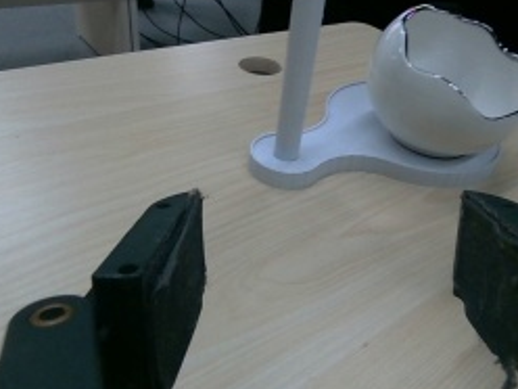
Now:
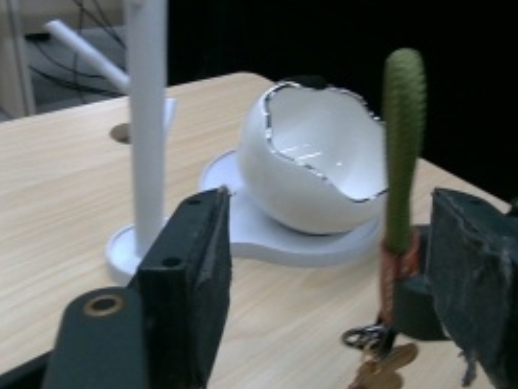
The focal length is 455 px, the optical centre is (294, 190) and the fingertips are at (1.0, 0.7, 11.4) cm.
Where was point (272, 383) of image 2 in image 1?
[400, 272]
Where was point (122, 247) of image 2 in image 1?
[262, 150]
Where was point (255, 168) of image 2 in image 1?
[387, 88]
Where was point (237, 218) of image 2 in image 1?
[362, 137]
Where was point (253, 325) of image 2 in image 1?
[380, 225]
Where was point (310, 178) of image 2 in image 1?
[445, 92]
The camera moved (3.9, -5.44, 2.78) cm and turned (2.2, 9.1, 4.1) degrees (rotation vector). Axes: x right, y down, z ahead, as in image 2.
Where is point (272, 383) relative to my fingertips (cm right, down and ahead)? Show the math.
Match in image 1: (400, 272)
Lens distortion: small
Corrected for the turn = (400, 272) rotated by (-2.2, -9.1, -4.1) degrees = (333, 283)
Disparity in y = 283 − 383 = -100 px
Pixels from centre = 283 − 190 = 93 px
Depth = (focal length × move down − pixels from centre × move ahead) / disparity = (455 × (-5.44) − 93 × 2.78) / (-100) = (-2475.2 − 258.54) / (-100) = -2733.74 / (-100) = 27.3 cm
Right of the camera = (x − centre x) × depth / focal length = (272 − 294) × 27.3 / 455 = -1.3 cm
Down from the camera = (y − centre y) × depth / focal length = (383 − 190) × 27.3 / 455 = 11.6 cm
From the fingertips = (right, down, depth) − fingertips = (-1.3, 11.6, 27.3) − (1.0, 0.7, 11.4) = (-2.3, 10.9, 15.9) cm
Between the fingers? no
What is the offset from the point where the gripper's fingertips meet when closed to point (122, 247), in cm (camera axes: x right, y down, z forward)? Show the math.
Match in image 1: (262, 150)
Lens distortion: small
Corrected for the turn = (262, 150) rotated by (-2.2, -9.1, -4.1) degrees = (186, 172)
Disparity in y = 172 − 247 = -75 px
Pixels from centre = 172 − 190 = -18 px
Depth = (focal length × move down − pixels from centre × move ahead) / disparity = (455 × (-5.44) − (-18) × 2.78) / (-75) = (-2475.2 − (-50.04)) / (-75) = -2425.16 / (-75) = 32.3 cm
Right of the camera = (x − centre x) × depth / focal length = (122 − 294) × 32.3 / 455 = -12.2 cm
Down from the camera = (y − centre y) × depth / focal length = (247 − 190) × 32.3 / 455 = 4.0 cm
From the fingertips = (right, down, depth) − fingertips = (-12.2, 4.0, 32.3) − (1.0, 0.7, 11.4) = (-13.2, 3.3, 20.9) cm
Between the fingers? no
